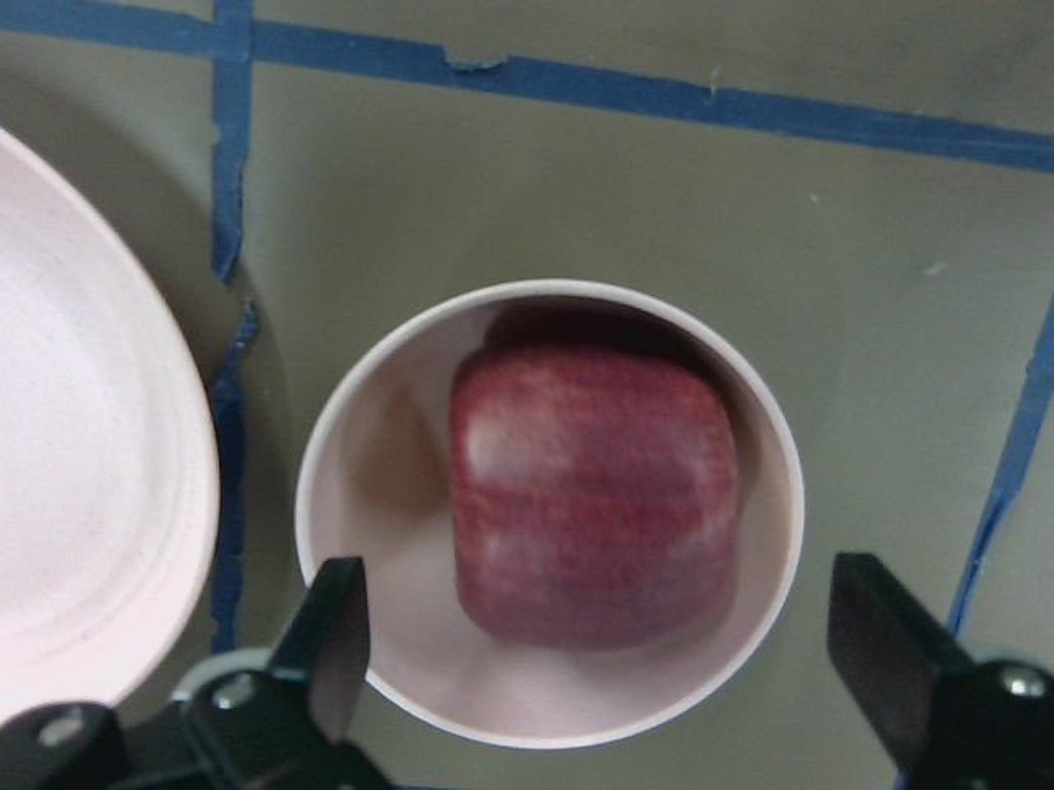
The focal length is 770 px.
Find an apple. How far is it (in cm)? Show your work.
Location: (595, 481)
Endpoints: (452, 494), (736, 494)
Size in pixels = 736 − 452 = 284 px
Actual size ≈ 7.5 cm
Depth = focal length × actual size / size in pixels = 770 × 7.5 / 284 = 20.3 cm
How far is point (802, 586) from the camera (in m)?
0.279
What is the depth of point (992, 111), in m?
0.230
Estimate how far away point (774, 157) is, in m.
0.230
